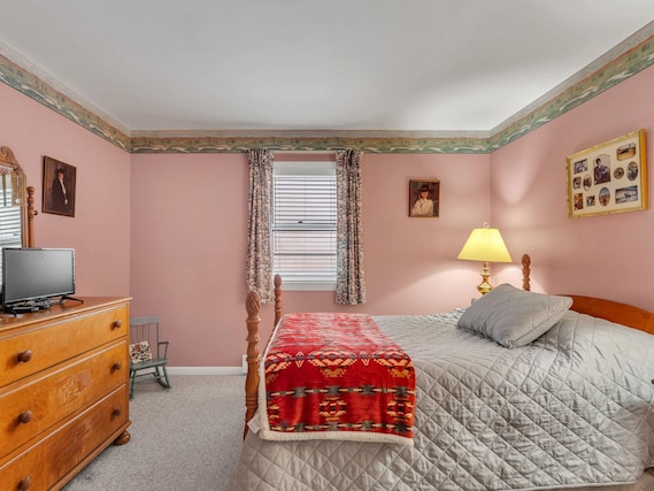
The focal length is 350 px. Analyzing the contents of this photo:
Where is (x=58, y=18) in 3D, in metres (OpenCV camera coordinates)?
(-1.57, -1.32, 1.97)

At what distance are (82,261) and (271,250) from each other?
1772mm

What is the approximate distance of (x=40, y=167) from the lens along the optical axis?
8.38ft

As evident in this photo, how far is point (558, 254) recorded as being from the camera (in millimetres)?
2943

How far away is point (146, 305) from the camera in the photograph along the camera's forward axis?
3.78 meters

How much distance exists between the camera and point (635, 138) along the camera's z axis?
7.33 ft

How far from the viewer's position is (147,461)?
2243mm

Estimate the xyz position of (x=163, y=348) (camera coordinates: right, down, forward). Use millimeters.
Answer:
(-1823, 1151, 3806)

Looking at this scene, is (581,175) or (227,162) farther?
(227,162)

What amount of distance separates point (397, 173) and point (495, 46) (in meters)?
1.69

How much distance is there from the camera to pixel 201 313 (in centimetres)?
380

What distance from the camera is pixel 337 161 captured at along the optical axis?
3826 millimetres

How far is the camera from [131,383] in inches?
133

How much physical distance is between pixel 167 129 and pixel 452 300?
3.69m

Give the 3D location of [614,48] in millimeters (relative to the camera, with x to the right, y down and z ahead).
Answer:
(1910, -1311, 2408)

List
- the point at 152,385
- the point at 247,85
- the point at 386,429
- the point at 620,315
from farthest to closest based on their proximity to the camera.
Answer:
the point at 152,385 → the point at 247,85 → the point at 620,315 → the point at 386,429

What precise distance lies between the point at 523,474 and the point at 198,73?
318cm

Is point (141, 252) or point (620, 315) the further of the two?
point (141, 252)

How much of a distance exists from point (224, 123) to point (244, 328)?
7.22 feet

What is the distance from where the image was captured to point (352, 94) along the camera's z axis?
3.00 meters

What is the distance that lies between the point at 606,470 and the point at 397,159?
306cm

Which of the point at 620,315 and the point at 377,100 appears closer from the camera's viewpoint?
the point at 620,315

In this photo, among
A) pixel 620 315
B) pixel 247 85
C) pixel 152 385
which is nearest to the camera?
pixel 620 315
